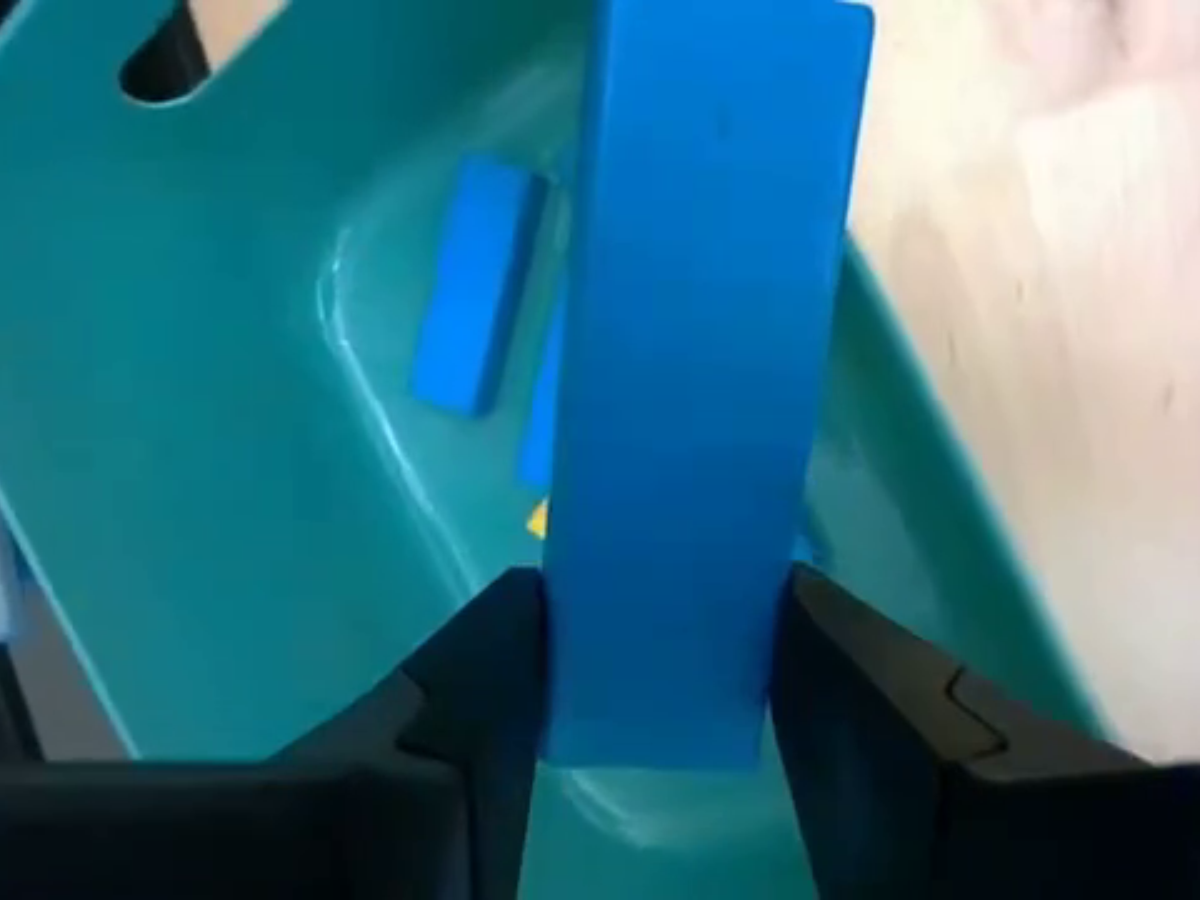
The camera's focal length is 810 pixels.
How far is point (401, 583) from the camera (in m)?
0.268
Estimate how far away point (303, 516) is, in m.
0.248
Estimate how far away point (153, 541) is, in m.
0.207
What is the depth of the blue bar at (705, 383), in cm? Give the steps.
Physical size ≈ 2.9 cm
Edges: (562, 368), (821, 395)
Size in pixels = √((821 - 562)² + (395 - 368)²) = 260 px
Depth = focal length · physical size / size in pixels = 810 · 2.9 / 260 = 9.0 cm
